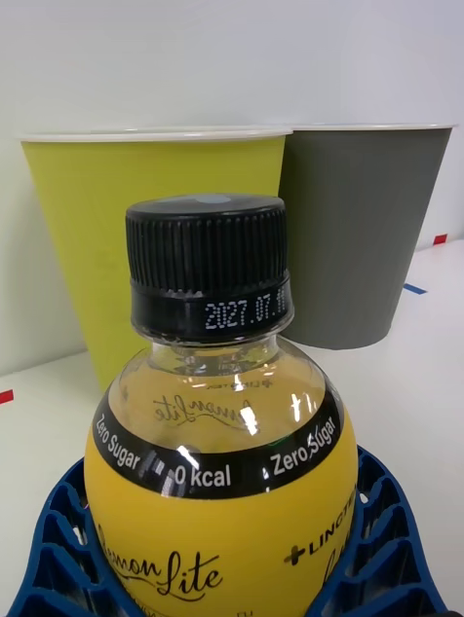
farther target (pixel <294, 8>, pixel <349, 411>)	Pixel <294, 8>.
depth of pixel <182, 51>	378 mm.
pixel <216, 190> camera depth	241 mm.
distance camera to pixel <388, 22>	492 mm.
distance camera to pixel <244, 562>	78 mm.
